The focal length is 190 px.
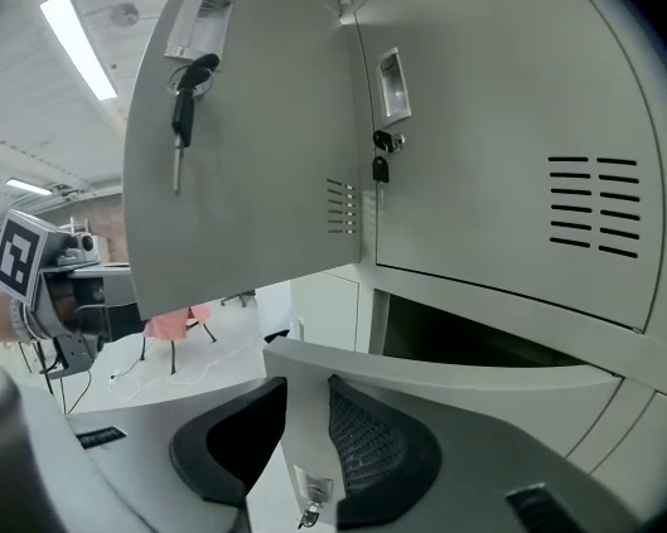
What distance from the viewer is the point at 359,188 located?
25.1 cm

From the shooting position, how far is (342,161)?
0.218 metres

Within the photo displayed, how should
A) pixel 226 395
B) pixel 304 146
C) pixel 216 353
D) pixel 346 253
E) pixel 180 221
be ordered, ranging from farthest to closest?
1. pixel 216 353
2. pixel 346 253
3. pixel 304 146
4. pixel 180 221
5. pixel 226 395

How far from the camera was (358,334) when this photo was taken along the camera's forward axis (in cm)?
28.4

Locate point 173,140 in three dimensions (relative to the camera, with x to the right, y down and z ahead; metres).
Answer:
(-0.089, -0.076, 0.077)

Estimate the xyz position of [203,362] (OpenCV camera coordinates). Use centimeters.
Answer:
(-109.6, 81.3, 128.0)

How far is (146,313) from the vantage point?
75mm

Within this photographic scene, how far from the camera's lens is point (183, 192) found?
0.290 ft

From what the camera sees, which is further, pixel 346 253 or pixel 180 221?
pixel 346 253

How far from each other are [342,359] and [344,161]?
0.713 ft

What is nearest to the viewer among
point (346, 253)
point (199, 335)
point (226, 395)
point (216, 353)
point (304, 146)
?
point (226, 395)

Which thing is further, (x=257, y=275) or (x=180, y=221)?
(x=257, y=275)

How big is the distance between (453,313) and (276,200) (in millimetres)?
187

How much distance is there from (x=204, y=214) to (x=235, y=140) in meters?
0.059

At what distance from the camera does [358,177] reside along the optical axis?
249mm

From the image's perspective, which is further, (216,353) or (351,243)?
(216,353)

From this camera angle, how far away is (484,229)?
0.135 metres

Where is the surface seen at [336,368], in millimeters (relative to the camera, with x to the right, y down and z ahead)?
(2, 61, 105)

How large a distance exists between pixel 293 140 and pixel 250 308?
263.4 centimetres

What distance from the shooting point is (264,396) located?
0.242 ft

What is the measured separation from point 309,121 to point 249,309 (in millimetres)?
2594

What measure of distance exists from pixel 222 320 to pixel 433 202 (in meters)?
2.444

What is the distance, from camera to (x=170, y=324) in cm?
108.8
